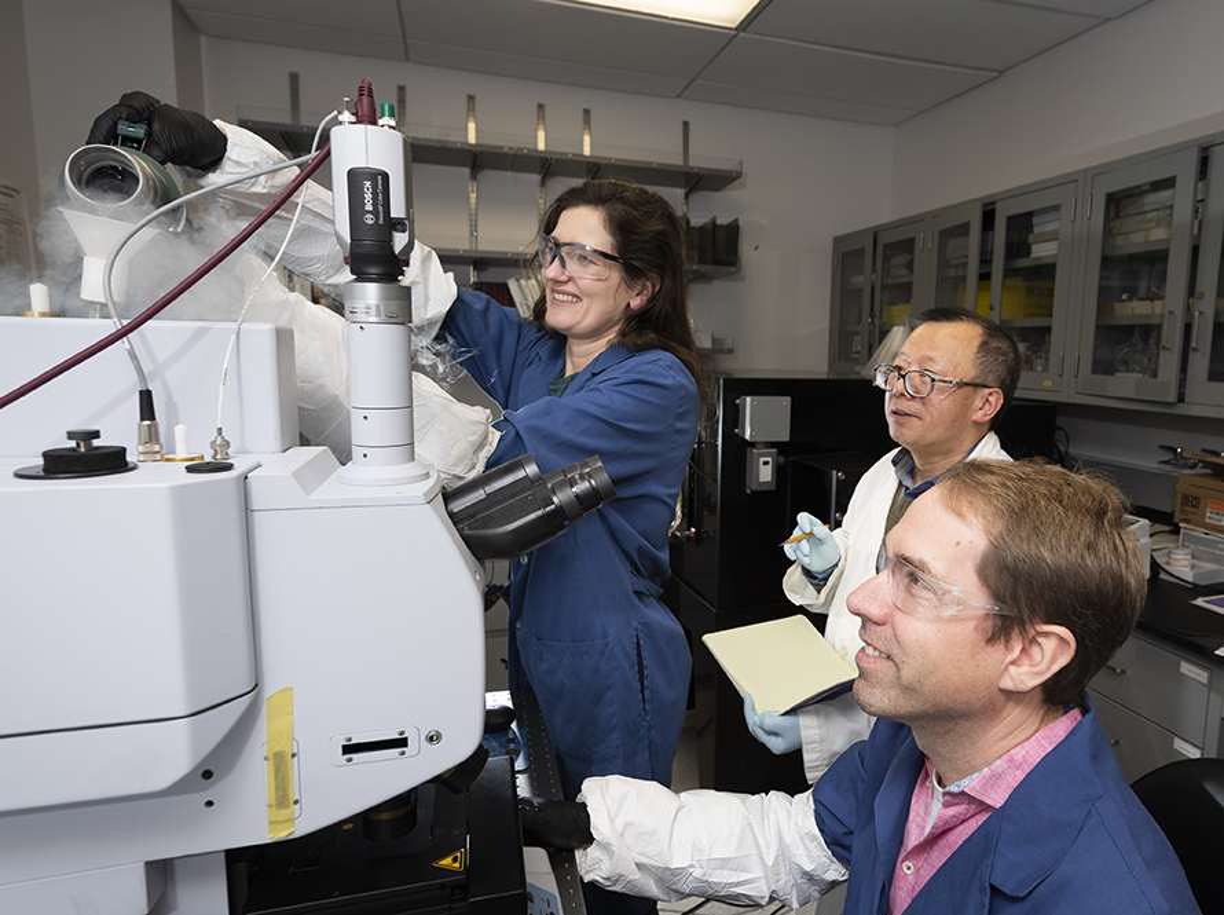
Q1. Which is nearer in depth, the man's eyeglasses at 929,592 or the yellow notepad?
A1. the man's eyeglasses

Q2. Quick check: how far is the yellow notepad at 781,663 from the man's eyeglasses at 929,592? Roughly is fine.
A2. 51 cm

